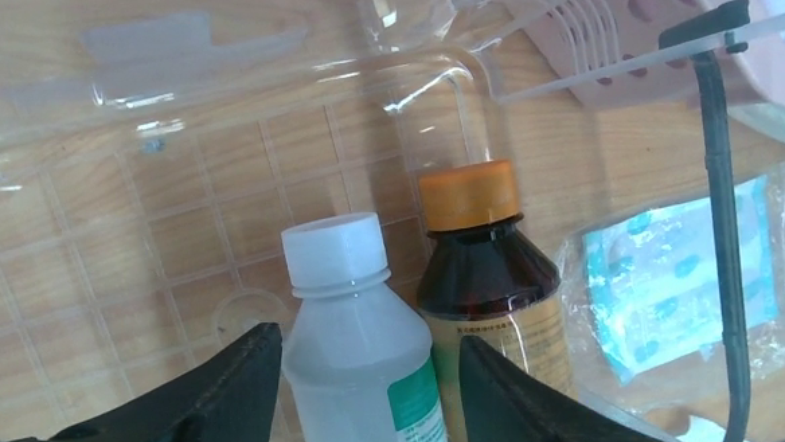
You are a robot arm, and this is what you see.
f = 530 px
left or right to line up w/ the brown bottle? Answer: Right.
How far must the end effector move forward until its tips are level with the brown bottle? Answer: About 1.3 cm.
